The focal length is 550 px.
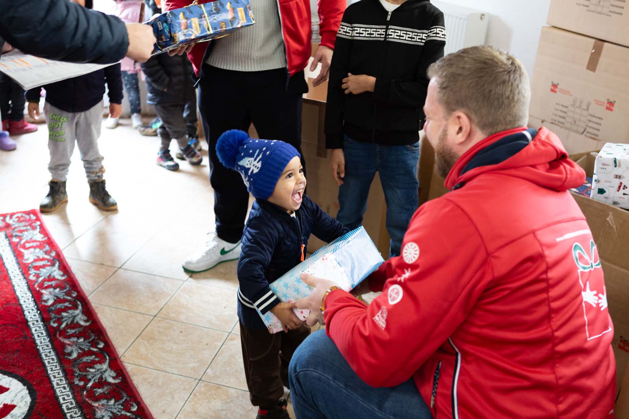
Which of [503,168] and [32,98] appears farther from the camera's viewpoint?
[32,98]

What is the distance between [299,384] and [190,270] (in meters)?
1.25

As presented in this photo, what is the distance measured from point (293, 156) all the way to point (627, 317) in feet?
3.78

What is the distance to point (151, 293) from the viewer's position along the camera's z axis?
2227 mm

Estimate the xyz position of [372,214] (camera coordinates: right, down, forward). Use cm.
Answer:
(25, 2, 235)

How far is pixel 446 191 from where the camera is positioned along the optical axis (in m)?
2.34

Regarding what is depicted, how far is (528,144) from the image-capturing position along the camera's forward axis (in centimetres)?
102

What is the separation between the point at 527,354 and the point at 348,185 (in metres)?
1.22

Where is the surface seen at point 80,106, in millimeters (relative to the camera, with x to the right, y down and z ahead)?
(-1132, -499, 2654)

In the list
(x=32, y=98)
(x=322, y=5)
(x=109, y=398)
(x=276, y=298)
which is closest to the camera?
(x=276, y=298)

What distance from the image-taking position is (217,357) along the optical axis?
191 centimetres

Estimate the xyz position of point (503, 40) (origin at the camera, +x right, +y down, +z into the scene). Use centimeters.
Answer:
(104, -93, 303)

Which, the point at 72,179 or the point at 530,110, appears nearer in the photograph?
the point at 530,110

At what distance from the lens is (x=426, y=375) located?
1.10 meters

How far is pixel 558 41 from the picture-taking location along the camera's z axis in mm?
2246

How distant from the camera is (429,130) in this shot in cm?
119

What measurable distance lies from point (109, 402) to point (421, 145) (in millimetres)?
1570

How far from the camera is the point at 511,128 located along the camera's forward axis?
108cm

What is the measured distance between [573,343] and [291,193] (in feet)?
2.60

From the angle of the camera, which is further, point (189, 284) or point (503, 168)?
point (189, 284)

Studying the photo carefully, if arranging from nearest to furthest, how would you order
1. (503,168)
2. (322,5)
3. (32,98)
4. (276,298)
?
(503,168) < (276,298) < (322,5) < (32,98)

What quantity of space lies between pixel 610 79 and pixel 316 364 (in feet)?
5.45

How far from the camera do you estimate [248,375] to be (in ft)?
5.34
